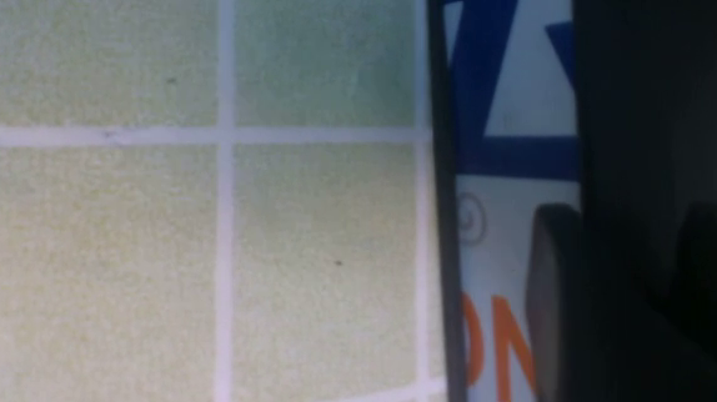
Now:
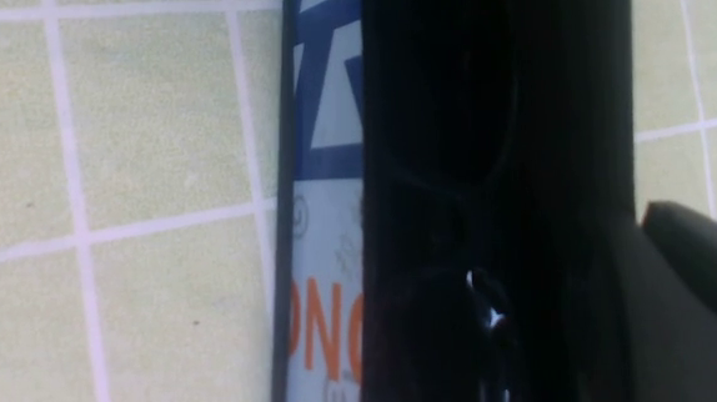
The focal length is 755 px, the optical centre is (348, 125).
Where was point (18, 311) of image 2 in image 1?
[139, 211]
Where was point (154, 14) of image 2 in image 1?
out of view
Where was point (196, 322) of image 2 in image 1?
[339, 262]
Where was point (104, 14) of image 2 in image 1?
out of view
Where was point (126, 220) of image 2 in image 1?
[277, 120]
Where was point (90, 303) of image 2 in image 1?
[224, 217]
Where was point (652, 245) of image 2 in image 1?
on the gripper
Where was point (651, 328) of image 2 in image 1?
on the gripper
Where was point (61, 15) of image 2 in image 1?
out of view
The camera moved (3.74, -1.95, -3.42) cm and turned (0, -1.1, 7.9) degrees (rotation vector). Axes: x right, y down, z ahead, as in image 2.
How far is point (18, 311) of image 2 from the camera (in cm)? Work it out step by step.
Same point in image 1: (139, 211)
Lens distortion: small
Corrected for the turn = (139, 211) rotated by (0, 1.1, -7.9) degrees = (168, 237)
Disparity in x = 168 − 18 = 150 px
Pixels from centre = 168 − 348 = -180 px
Depth = (focal length × move right − pixels from centre × move ahead) / disparity = (755 × 3.74 − (-180) × (-3.42)) / 150 = (2823.7 − 615.6) / 150 = 2208.1 / 150 = 14.7 cm
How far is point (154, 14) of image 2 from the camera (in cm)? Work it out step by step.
Same point in image 1: out of view, so can't triangulate
Estimated depth ≈ 16.8 cm
